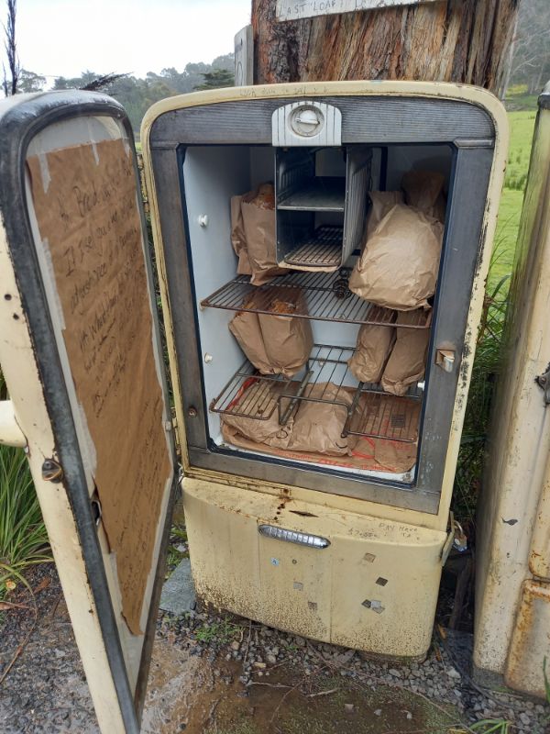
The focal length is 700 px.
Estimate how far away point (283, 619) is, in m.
1.705
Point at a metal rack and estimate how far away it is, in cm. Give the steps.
Location: (313, 304)
Endpoints: (204, 298), (430, 313)
Span in the image = √((430 − 204)² + (313 − 298)²) = 226 px
Real span ≈ 55.8 cm
Depth = focal length × real span ÷ span in the image = 700 × 55.8 ÷ 226 = 172.8 cm
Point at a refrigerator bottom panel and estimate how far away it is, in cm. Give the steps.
Location: (315, 569)
Endpoints: (187, 527), (434, 607)
Span in the image = √((434 − 187)² + (607 − 527)²) = 260 px
Real span ≈ 59.8 cm
Depth = focal length × real span ÷ span in the image = 700 × 59.8 ÷ 260 = 161.0 cm
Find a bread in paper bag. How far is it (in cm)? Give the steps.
Location: (400, 261)
Endpoints: (379, 305), (422, 213)
Span in the image = √((422 − 379)² + (305 − 213)²) = 102 px
Real span ≈ 19.8 cm
Depth = focal length × real span ÷ span in the image = 700 × 19.8 ÷ 102 = 135.9 cm
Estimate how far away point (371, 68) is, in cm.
148.3
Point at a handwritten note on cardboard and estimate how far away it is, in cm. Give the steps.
Location: (108, 341)
Endpoints: (79, 147), (141, 631)
Span in the image = √((141 − 79)² + (631 − 147)²) = 488 px
Real span ≈ 80.6 cm
Depth = focal length × real span ÷ span in the image = 700 × 80.6 ÷ 488 = 115.6 cm
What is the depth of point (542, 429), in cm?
135.2
